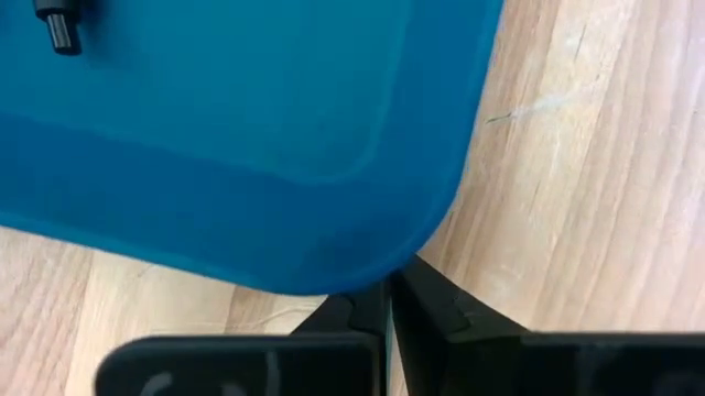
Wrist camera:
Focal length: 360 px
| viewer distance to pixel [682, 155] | 12 centimetres |
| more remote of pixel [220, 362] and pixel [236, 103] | pixel [236, 103] |
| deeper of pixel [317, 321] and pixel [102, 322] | pixel [102, 322] |
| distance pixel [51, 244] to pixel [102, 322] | 3 centimetres |
